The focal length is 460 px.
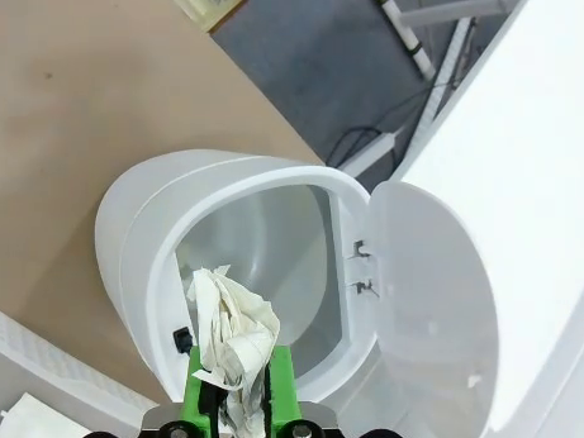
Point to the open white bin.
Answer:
[227, 265]

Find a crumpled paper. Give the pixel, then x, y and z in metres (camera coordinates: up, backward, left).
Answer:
(232,328), at (-0.031, -0.126, 0.017)

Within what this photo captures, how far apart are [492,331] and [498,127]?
0.45m

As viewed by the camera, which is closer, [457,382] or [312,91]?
[457,382]

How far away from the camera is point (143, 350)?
0.19m

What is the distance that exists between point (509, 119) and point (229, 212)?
0.41m

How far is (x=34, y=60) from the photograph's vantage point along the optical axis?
24.4cm

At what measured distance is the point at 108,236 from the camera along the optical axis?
0.24 metres

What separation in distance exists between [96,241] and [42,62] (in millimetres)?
122

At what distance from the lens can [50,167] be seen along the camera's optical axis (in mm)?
263

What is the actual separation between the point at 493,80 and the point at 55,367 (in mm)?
535

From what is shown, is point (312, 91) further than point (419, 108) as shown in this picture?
No

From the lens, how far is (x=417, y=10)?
1.46m

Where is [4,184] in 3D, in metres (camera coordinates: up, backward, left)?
(0.025, -0.248, 0.179)

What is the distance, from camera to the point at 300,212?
0.29 metres

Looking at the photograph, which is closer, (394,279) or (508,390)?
(394,279)

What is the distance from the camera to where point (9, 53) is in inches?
9.21

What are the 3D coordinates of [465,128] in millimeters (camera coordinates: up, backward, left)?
(103, -488, -196)

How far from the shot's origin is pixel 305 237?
0.30 m
